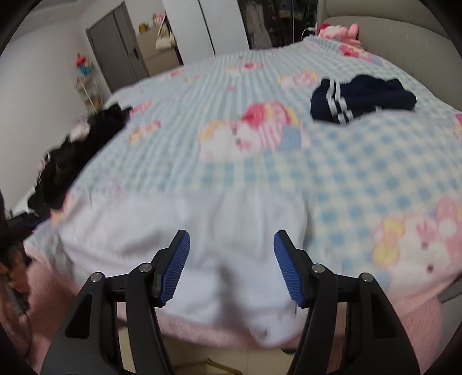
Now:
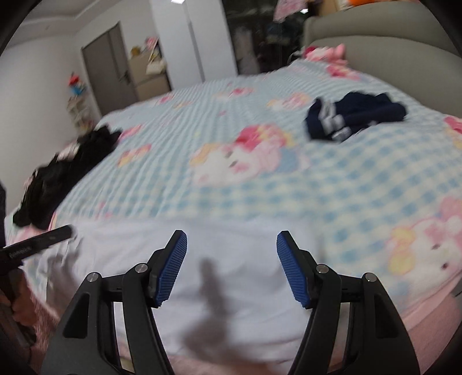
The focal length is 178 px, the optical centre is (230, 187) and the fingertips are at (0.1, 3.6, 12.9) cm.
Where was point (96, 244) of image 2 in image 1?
[108, 219]
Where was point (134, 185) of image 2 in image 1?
[145, 162]
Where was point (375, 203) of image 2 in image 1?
[369, 190]
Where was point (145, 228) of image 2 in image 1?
[153, 203]
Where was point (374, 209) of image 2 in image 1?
[368, 196]
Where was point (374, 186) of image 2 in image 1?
[371, 174]
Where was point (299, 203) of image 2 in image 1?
[297, 182]
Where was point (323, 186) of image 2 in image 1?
[321, 167]
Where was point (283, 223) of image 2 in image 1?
[280, 202]
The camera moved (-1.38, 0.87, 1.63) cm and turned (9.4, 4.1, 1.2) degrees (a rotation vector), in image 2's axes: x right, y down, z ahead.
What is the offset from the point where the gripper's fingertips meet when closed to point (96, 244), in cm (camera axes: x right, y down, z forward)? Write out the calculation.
Match in image 1: (108, 219)
Lens distortion: too large to triangulate
Depth ≈ 16.2 cm
Right of the camera ≈ -16.3 cm
Down from the camera ≈ 6.9 cm
From the fingertips = (right, down, depth) − fingertips = (-16.3, 6.9, 16.2) − (0.1, 3.6, 12.9) = (-16.4, 3.3, 3.3) cm
Between the fingers? no
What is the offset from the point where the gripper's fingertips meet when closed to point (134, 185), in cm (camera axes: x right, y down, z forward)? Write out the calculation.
Match in image 1: (145, 162)
Lens distortion: too large to triangulate
Depth ≈ 30.8 cm
Right of the camera ≈ -18.4 cm
Down from the camera ≈ -0.3 cm
From the fingertips = (right, down, depth) − fingertips = (-18.4, -0.3, 30.8) − (0.1, 3.6, 12.9) = (-18.5, -3.9, 17.9) cm
Between the fingers? no
